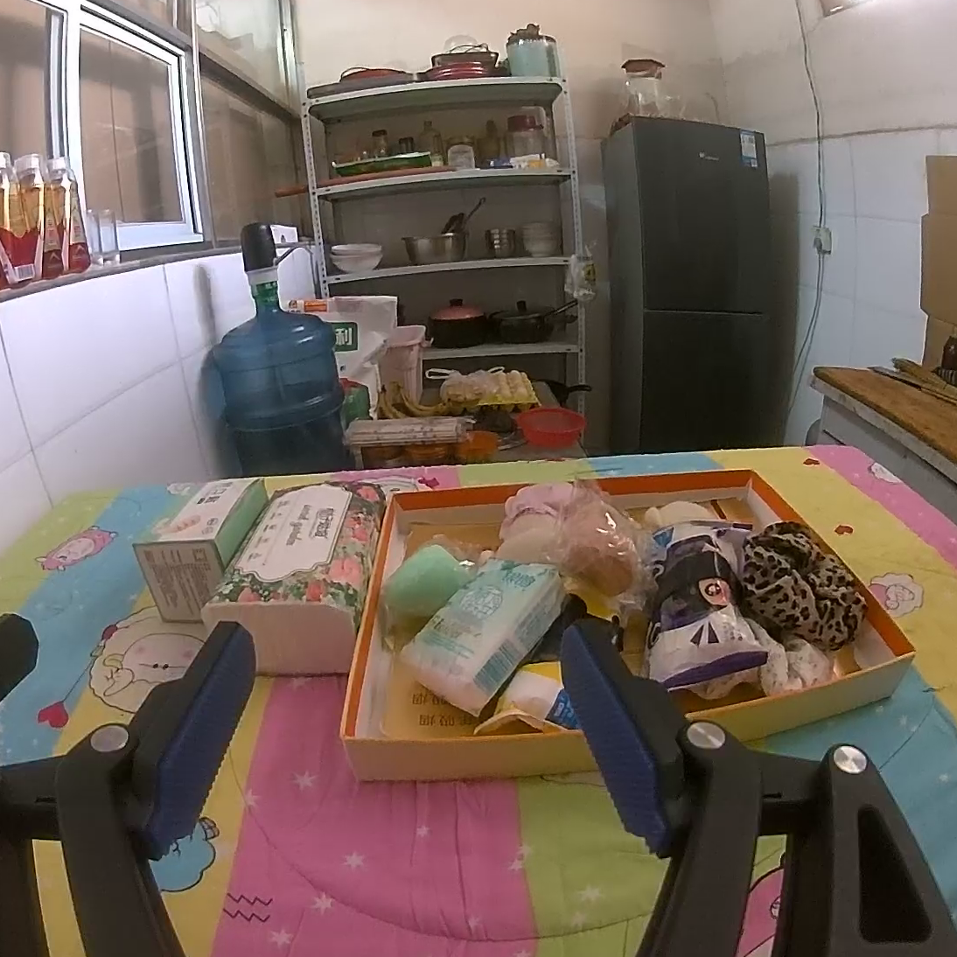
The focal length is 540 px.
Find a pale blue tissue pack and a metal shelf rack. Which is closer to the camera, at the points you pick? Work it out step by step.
Pale blue tissue pack: pixel (487, 632), depth ≈ 23.7 cm
Metal shelf rack: pixel (443, 225), depth ≈ 206.9 cm
Comparison: 23.7 < 206.9
Answer: pale blue tissue pack
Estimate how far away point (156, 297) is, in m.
0.836
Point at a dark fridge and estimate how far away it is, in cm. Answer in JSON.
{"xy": [688, 277], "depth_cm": 161.9}
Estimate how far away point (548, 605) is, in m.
0.246
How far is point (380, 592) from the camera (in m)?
0.313
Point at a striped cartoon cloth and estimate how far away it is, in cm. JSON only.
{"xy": [417, 855], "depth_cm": 18.1}
